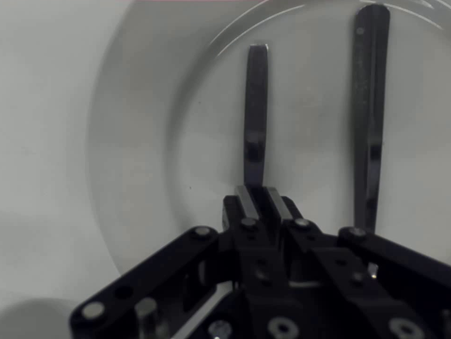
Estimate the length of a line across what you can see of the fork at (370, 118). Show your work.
Real span ≈ 1.6 cm
Opposite edges: (351, 117), (383, 119)
Span in pixels = sqrt((383 - 351)^2 + (119 - 117)^2) = 32 px
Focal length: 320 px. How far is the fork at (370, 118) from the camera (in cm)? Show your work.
Depth = focal length * real span / span in pixels = 320 * 1.6 / 32 = 16.0 cm
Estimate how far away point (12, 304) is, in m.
0.219
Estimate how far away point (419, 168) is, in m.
0.171
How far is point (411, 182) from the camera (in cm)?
17.2
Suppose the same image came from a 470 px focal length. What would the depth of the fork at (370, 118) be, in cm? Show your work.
Depth = focal length * real span / span in pixels = 470 * 1.6 / 32 = 23.5 cm
